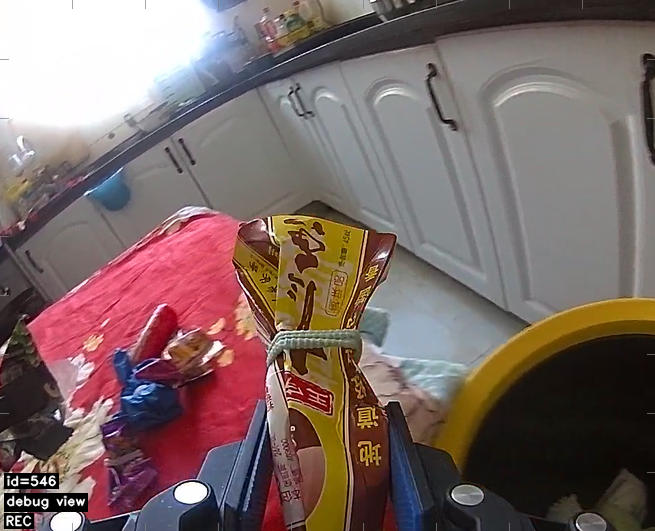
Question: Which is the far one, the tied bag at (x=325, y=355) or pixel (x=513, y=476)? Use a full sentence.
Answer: Seen from the camera, of the tied bag at (x=325, y=355) and pixel (x=513, y=476) the further one is pixel (x=513, y=476).

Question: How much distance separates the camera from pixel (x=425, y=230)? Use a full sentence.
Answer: In this image, the depth of pixel (x=425, y=230) is roughly 107.3 cm.

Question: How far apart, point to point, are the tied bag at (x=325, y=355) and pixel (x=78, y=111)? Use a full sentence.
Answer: The distance separating the tied bag at (x=325, y=355) and pixel (x=78, y=111) is roughly 236.6 cm.

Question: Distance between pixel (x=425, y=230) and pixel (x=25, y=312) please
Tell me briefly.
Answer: Going straight from pixel (x=425, y=230) to pixel (x=25, y=312) covers 147.2 cm.

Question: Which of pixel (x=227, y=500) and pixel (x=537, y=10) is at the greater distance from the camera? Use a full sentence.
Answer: Measured from the camera, the farther of pixel (x=227, y=500) and pixel (x=537, y=10) is pixel (x=537, y=10).

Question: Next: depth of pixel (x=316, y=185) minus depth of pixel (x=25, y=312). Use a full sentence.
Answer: The front-to-back separation from pixel (x=25, y=312) back to pixel (x=316, y=185) is 45.1 cm.

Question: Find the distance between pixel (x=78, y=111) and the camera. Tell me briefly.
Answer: Pixel (x=78, y=111) lies at roughly 186.2 cm from the camera.

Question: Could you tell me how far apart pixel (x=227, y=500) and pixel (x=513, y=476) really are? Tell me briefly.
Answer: The Euclidean distance from pixel (x=227, y=500) to pixel (x=513, y=476) measures 30.7 cm.

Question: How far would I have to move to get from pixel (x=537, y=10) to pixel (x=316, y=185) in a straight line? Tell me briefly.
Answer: As the crow flies, pixel (x=537, y=10) to pixel (x=316, y=185) is 142.7 cm.

